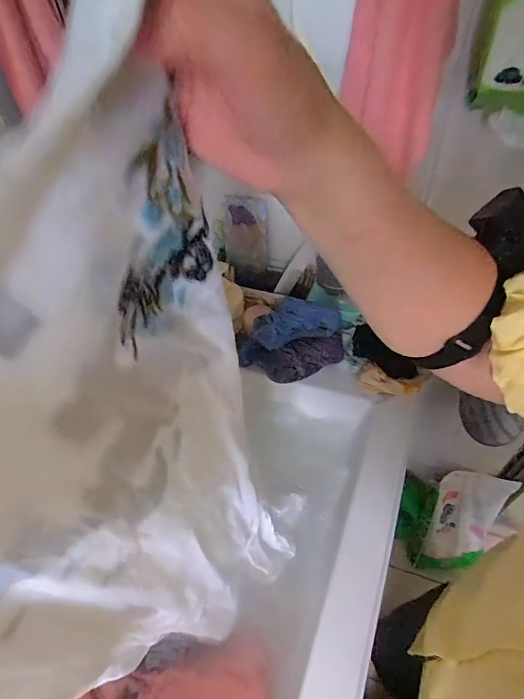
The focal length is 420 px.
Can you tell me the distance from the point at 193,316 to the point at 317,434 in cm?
50.2

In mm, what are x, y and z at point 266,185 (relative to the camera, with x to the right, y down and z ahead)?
(2, -87, 235)

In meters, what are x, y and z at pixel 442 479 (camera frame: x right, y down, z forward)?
(0.481, 0.349, 1.092)

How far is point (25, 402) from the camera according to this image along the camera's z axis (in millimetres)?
158

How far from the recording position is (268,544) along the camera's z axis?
23.01 inches

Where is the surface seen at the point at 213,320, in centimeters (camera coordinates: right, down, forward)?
(-3.3, -1.9, 28.9)

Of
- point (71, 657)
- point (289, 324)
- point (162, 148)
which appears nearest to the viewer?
point (162, 148)

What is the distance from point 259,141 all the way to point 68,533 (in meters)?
0.211

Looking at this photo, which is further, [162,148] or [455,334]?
[455,334]

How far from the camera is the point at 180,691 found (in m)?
0.479

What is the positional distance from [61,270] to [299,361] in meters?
0.546

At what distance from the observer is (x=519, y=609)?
0.231m

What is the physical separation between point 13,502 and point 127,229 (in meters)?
0.129

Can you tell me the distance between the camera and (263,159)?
21.8 cm

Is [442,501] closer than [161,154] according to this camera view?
No

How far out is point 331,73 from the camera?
0.817 m

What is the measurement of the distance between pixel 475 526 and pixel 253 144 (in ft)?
4.023

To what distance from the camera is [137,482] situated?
0.242 meters

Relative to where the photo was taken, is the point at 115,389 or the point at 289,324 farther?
the point at 289,324

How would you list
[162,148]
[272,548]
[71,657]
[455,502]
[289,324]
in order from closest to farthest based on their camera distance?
[162,148]
[71,657]
[272,548]
[289,324]
[455,502]

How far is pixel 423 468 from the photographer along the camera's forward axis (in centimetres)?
108.7

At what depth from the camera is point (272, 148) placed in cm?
21.3

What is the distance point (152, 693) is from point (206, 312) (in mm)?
505
